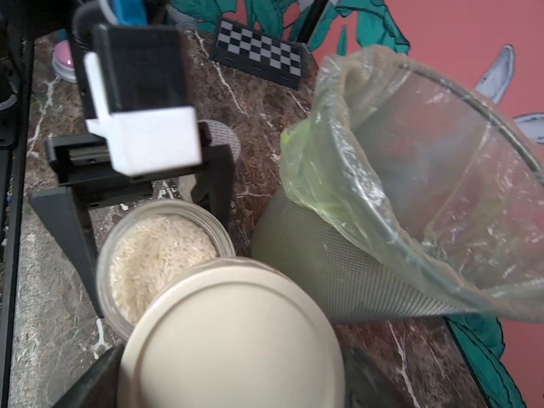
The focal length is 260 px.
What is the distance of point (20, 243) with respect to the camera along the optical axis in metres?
0.311

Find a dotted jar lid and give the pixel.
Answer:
(223, 135)

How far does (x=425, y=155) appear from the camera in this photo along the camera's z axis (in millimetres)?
386

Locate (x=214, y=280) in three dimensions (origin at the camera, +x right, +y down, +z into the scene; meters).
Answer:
(-0.020, 0.024, 0.084)

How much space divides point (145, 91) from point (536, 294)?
320 mm

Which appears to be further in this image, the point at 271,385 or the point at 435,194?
the point at 435,194

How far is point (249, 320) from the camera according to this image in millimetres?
88

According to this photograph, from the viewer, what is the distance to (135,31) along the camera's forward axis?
0.084 metres

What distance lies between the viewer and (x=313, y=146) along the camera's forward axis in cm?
23.6

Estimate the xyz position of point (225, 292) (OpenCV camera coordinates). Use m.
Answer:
(-0.016, 0.028, 0.087)

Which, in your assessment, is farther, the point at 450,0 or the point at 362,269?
the point at 450,0

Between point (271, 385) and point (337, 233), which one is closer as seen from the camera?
point (271, 385)

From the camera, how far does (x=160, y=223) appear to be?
0.133 m

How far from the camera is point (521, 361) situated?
50.6 cm

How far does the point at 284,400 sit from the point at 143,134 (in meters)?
0.100

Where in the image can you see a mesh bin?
[424, 222]

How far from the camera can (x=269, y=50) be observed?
0.691m

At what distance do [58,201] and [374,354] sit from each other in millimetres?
507

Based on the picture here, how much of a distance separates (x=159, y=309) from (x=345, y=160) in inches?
6.36
